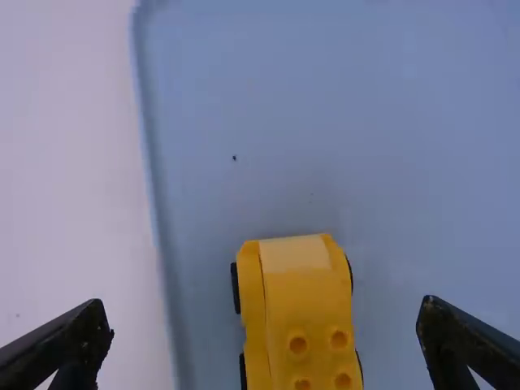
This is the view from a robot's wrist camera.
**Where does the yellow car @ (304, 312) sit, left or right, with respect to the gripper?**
Right.

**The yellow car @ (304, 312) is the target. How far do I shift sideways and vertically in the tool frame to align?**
Right 1.6cm / down 2.1cm.

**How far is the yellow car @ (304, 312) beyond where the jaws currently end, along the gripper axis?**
2.2cm.

